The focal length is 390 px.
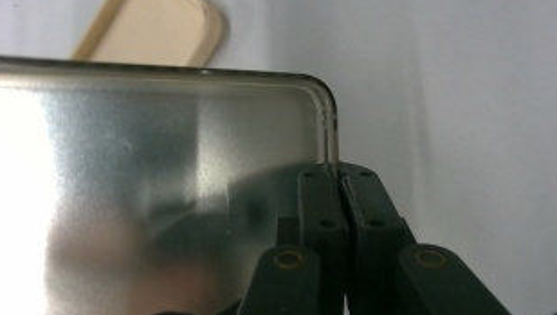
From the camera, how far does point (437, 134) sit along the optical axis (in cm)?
14.2

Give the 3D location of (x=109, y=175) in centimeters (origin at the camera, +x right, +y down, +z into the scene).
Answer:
(-5.1, 0.6, 12.1)

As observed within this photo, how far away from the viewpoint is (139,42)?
0.730ft

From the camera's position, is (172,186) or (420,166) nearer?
(172,186)

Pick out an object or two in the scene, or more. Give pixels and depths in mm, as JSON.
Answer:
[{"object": "glossy case", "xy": [128, 215], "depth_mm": 125}]

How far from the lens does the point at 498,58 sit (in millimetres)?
135

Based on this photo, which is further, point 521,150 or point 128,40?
point 128,40

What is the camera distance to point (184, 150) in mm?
119

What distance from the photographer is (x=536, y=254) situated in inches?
4.80

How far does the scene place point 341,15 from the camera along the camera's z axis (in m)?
0.167

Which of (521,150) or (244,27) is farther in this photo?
(244,27)

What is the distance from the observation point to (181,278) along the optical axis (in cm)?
12.8

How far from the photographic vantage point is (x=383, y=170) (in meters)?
0.150

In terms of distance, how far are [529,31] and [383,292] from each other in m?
0.112

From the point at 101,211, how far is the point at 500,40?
14.7 cm

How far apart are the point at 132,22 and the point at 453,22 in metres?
0.171

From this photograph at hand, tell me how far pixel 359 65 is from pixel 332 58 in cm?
1.3

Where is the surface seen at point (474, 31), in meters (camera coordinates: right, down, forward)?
(0.072, -0.046, 0.140)
